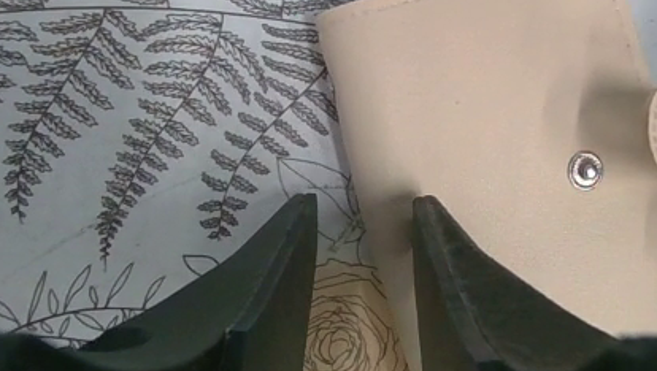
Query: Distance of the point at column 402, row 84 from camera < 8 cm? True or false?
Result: False.
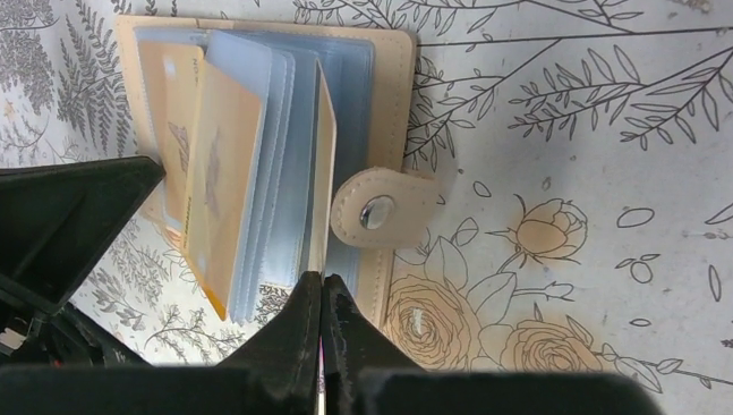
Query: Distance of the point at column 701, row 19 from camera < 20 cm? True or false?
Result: True.
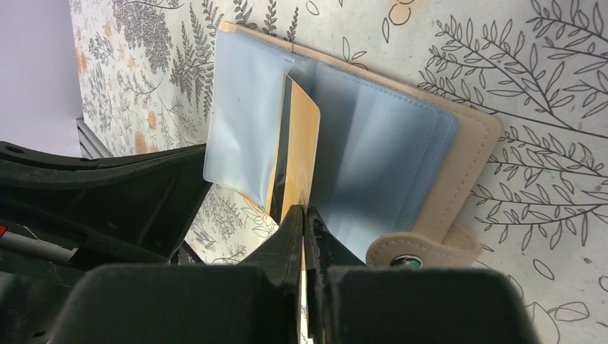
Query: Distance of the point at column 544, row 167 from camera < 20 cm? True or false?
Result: True.
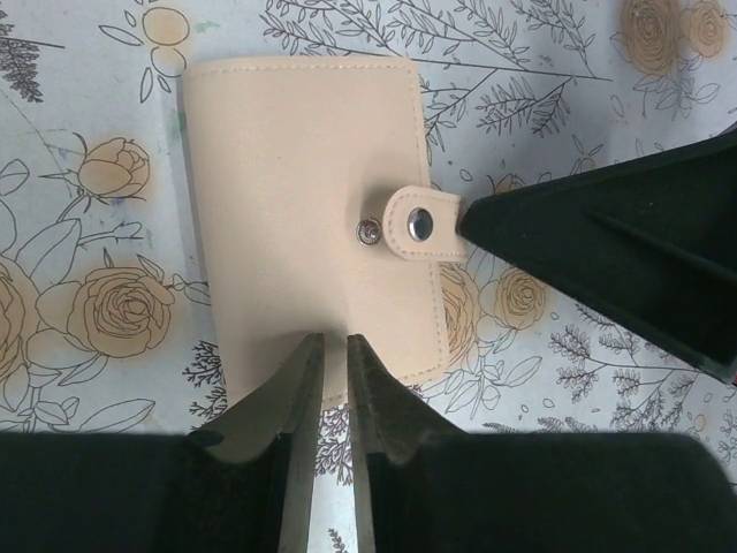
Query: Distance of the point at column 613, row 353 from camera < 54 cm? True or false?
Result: True.
